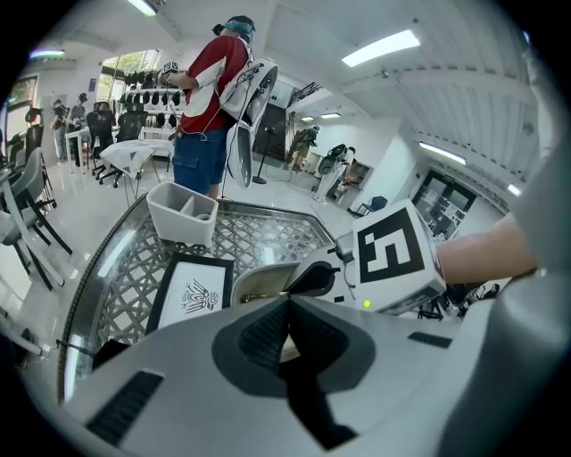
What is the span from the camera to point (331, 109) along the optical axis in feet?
11.426

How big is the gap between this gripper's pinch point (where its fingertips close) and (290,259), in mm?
225

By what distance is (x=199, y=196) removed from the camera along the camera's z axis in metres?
0.264

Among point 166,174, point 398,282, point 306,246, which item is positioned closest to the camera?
point 398,282

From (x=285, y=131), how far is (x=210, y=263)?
6.450 metres

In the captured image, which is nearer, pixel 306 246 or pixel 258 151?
pixel 306 246

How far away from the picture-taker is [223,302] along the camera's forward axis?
0.573ft

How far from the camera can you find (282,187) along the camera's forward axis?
9.618 ft

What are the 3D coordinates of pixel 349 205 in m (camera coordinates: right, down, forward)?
(1.729, -0.604, 3.315)

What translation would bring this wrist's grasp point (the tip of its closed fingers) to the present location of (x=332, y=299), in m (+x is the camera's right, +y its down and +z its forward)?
(0.046, 0.026, 0.025)

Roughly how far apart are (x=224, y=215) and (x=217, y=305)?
10.21 inches

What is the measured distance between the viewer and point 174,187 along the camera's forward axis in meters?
0.234

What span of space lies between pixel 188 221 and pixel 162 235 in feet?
0.254

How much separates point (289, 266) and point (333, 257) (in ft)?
0.265

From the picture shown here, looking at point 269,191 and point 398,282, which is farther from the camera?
point 269,191

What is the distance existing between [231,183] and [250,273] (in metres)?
2.363

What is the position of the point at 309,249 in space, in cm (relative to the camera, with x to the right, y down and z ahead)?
(7.6, 6.3, 39.6)

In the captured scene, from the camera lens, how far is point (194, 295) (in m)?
0.162

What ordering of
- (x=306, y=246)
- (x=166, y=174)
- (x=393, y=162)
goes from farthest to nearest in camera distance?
(x=393, y=162) → (x=166, y=174) → (x=306, y=246)

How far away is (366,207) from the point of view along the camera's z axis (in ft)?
9.695

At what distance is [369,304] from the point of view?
8.1 centimetres

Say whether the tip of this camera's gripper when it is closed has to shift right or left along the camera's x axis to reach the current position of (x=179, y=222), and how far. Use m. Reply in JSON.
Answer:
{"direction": "left", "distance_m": 0.190}

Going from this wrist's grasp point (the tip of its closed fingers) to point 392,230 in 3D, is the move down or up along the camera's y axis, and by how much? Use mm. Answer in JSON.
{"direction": "up", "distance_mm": 52}

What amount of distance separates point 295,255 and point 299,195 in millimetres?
2670

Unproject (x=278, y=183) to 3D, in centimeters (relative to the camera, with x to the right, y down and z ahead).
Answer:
(-12.1, -107.2, 308.3)

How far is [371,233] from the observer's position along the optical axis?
107 millimetres
